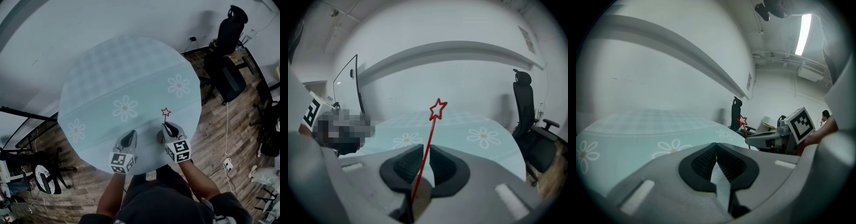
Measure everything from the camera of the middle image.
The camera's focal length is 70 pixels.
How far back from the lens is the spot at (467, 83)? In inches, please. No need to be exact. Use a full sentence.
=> Seen from the camera, the spot at (467, 83) lies at a depth of 29 in.
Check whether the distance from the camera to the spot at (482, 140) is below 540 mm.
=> yes
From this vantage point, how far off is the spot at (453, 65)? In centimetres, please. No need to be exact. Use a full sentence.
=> Looking through the camera, the spot at (453, 65) is about 70 cm away.
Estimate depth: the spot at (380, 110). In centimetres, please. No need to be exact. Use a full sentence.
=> The distance between the lens and the spot at (380, 110) is 101 cm.
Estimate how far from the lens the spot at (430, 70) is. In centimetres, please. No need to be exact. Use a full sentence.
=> Looking through the camera, the spot at (430, 70) is about 75 cm away.
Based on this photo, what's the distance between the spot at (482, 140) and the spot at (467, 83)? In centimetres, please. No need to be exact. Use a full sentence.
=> The segment joining the spot at (482, 140) and the spot at (467, 83) has a length of 72 cm.
